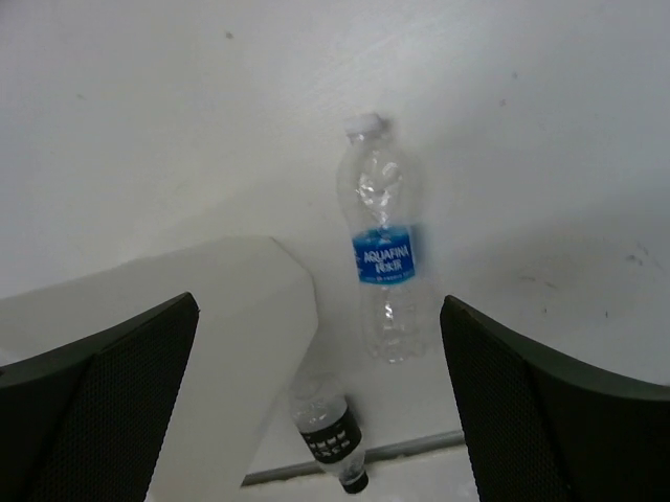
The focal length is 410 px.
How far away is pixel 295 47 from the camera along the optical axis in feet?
1.25

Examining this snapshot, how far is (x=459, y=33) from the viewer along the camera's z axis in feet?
1.12

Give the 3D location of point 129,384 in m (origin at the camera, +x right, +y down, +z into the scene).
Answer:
(-0.052, 0.032, 0.102)

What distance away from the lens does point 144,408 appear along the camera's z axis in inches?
4.36

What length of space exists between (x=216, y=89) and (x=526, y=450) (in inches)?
16.84

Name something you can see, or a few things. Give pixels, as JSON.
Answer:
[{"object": "bin wall", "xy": [209, 346]}]

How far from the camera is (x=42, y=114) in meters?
0.49

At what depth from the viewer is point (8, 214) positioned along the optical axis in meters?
0.56

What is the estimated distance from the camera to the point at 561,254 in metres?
0.37

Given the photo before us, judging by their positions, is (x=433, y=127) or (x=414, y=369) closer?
(x=433, y=127)

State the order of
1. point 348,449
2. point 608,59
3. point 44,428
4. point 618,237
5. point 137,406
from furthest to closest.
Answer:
point 348,449 > point 618,237 > point 608,59 > point 137,406 > point 44,428

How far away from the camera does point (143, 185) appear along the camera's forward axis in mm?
478

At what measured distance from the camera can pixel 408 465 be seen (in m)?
0.48

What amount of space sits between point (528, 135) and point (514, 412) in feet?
1.05

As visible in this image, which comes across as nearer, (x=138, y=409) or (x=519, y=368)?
(x=519, y=368)

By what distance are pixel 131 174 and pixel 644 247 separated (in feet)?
1.74

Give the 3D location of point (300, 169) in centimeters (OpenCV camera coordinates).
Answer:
(-3.5, -8.9, 41.7)

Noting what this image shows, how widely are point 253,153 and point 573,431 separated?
15.93 inches
